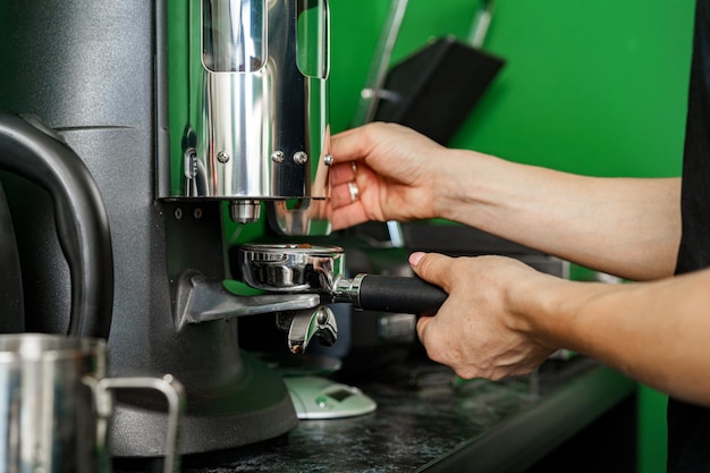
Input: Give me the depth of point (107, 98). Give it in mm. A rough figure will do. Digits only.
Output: 936
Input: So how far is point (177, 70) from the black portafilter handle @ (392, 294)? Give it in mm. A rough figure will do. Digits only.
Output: 208
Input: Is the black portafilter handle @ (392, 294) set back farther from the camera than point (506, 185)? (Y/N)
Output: N.
